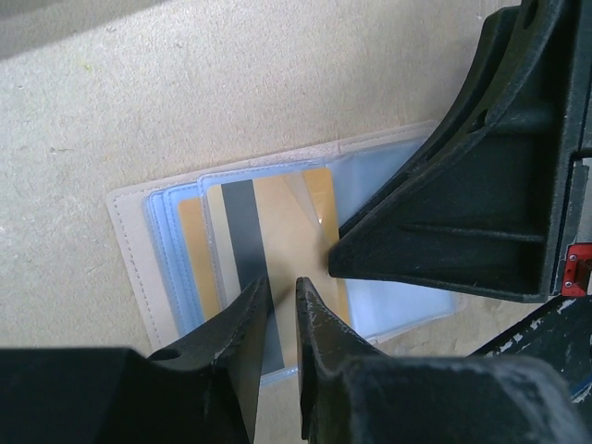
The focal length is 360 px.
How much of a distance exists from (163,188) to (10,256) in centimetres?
6.1

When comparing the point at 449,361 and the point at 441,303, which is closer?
the point at 449,361

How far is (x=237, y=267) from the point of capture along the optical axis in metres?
0.16

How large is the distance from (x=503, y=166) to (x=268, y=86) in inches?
3.92

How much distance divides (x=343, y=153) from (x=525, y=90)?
0.08m

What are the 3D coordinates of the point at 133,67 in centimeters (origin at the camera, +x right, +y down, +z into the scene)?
(-6.5, -6.2, 14.0)

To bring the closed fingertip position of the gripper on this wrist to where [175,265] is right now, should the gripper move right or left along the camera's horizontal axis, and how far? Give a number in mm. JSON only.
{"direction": "left", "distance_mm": 45}

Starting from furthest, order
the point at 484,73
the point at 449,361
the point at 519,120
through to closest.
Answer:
the point at 484,73 > the point at 519,120 > the point at 449,361

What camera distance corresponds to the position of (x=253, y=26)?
15.2 centimetres

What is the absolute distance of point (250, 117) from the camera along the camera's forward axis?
0.512 feet

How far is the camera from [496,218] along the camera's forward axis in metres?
0.13

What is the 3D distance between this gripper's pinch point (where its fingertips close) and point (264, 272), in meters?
0.01

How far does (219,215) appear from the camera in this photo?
15.5 centimetres

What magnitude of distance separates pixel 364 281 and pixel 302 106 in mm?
90

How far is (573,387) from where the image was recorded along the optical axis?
237mm

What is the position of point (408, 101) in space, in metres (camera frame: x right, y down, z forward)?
(0.054, -0.062, 0.180)

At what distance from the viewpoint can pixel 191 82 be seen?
147 mm

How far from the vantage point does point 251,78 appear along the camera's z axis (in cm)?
15.4

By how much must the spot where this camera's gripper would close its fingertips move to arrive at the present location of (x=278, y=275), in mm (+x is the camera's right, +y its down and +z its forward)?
(-2, -2, 14)

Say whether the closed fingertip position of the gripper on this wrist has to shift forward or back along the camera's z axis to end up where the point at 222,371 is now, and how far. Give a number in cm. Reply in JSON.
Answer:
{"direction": "back", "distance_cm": 8.8}

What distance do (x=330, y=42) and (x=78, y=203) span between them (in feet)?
0.42

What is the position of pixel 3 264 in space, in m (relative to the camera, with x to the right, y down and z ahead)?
(-0.111, 0.015, 0.133)

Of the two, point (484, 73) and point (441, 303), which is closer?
point (484, 73)

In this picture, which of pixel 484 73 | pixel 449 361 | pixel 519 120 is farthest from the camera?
pixel 484 73

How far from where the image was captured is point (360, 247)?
0.15 metres

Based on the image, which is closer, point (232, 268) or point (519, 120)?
point (519, 120)

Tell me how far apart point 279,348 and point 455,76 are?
6.47 inches
